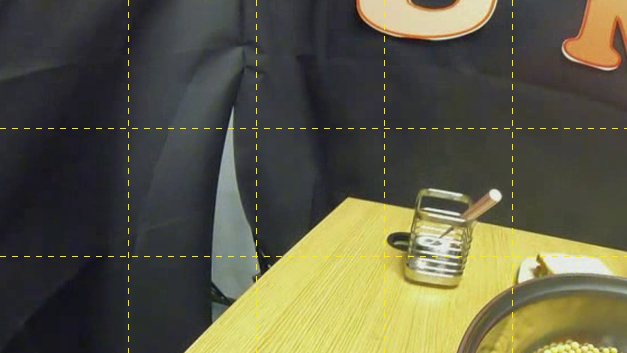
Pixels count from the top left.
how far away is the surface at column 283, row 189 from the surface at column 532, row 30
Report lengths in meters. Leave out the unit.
0.656
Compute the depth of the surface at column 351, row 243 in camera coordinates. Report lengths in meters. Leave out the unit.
0.470
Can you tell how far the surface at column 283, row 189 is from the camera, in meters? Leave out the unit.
0.845
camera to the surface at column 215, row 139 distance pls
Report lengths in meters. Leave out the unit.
0.734
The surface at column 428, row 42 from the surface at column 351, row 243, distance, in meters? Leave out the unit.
0.469
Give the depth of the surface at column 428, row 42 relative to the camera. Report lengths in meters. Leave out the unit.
0.638
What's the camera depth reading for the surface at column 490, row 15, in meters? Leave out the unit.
0.561
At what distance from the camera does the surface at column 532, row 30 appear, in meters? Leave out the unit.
0.533
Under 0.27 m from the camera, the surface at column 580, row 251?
No.
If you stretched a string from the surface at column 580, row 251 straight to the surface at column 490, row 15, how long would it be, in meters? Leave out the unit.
0.532
